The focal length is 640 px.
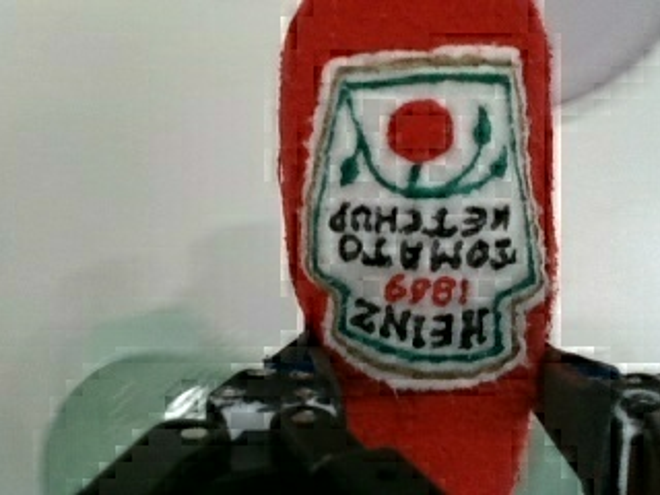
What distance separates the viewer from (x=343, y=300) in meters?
0.14

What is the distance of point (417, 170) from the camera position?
0.14 meters

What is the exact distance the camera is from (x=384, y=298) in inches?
5.56

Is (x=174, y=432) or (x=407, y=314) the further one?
(x=407, y=314)

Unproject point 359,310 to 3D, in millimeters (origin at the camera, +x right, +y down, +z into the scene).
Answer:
(7, 14, 142)

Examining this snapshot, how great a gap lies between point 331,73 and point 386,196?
0.03 m

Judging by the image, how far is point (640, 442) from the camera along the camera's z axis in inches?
4.59

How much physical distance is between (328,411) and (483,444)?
1.96 inches

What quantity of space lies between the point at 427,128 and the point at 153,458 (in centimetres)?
8.6

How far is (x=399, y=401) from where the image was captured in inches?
5.64

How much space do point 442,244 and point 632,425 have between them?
5.0 cm

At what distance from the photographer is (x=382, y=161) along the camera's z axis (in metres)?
0.14

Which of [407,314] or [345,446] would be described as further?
[407,314]

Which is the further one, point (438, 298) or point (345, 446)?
point (438, 298)

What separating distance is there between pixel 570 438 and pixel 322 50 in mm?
100

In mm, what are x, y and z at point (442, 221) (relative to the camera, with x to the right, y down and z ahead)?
(24, -6, 140)

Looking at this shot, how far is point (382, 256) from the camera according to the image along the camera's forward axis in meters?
0.14

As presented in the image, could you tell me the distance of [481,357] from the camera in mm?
143

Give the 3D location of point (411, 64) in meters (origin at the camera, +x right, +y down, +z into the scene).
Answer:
(0.017, -0.039, 0.137)

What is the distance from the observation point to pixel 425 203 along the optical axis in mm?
139

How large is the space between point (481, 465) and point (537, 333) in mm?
32
